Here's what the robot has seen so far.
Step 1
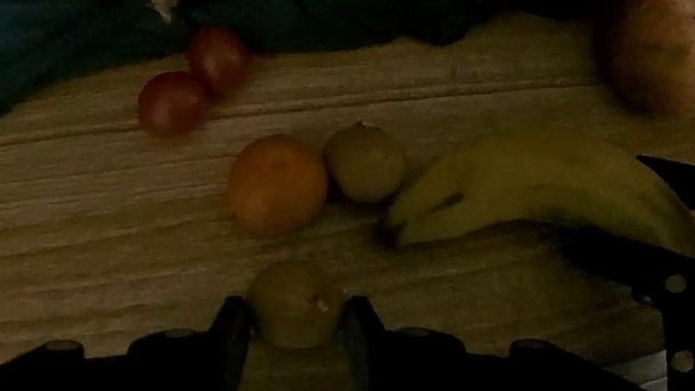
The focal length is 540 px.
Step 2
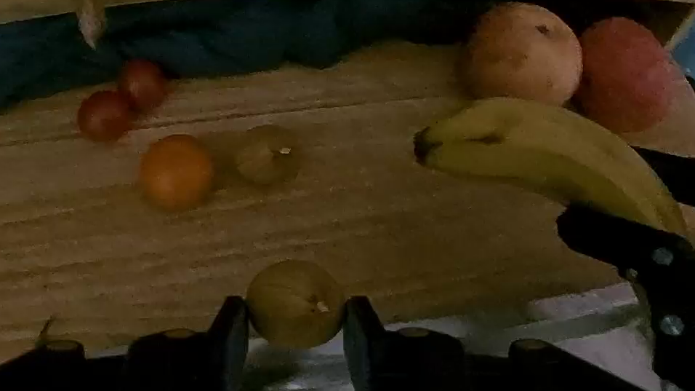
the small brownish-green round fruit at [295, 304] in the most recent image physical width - 2.8 cm
